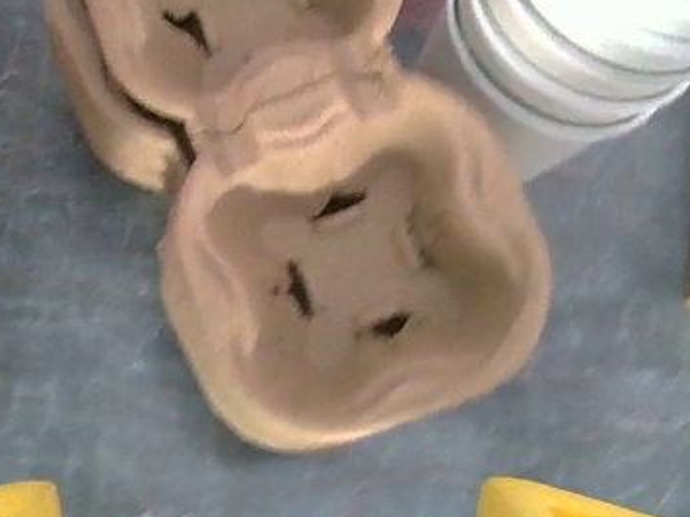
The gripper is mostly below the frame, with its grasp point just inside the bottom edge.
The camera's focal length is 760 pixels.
does the gripper need to shift right to line up with the brown cup carrier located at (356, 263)
Reply YES or NO.

YES

how far ahead of the gripper tips is the brown cup carrier along its axis
Round it.

roughly 7 in

